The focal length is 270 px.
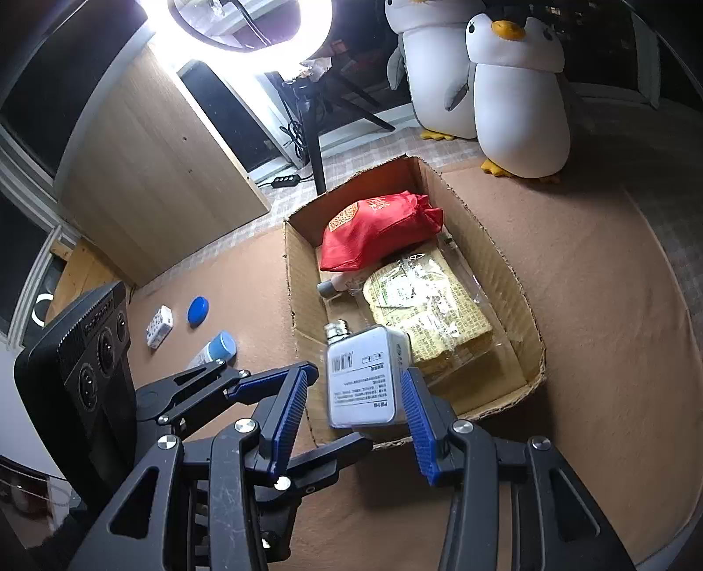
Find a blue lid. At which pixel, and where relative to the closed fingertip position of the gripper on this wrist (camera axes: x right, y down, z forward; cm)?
(198, 310), offset (-25.9, -2.8, 27.3)

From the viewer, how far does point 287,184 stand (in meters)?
0.467

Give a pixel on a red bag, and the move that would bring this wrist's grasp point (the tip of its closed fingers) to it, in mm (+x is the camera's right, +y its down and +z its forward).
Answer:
(374,229), offset (18, -104, 105)

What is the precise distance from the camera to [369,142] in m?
0.428

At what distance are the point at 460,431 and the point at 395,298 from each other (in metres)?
0.157

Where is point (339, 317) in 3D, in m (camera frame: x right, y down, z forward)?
(-0.014, 0.013, 0.284)

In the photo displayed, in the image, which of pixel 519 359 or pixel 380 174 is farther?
pixel 380 174

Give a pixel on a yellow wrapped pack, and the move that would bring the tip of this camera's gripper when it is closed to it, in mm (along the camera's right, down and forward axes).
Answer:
(426, 303), offset (57, -38, 78)

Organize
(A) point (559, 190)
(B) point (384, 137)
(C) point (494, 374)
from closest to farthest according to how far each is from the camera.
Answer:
(C) point (494, 374) < (A) point (559, 190) < (B) point (384, 137)

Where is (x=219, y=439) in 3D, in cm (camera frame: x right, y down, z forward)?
(-4.1, 4.1, 7.0)

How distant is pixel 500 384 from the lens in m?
0.187

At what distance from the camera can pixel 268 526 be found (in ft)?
0.249

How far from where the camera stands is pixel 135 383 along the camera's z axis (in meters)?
0.453

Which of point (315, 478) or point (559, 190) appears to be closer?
point (315, 478)

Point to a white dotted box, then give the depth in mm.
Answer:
[159, 326], 429 mm

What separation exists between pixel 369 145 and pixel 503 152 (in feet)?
0.859

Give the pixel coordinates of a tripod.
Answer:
(308, 110)

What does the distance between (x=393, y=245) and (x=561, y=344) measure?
6.93 inches

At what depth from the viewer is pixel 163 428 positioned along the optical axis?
4.43 inches

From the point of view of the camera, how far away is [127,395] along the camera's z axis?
0.102 m

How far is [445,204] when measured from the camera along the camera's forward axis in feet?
0.796

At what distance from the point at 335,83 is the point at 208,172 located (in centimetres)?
28.5

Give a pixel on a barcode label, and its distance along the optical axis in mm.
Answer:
(342,362), 198 mm
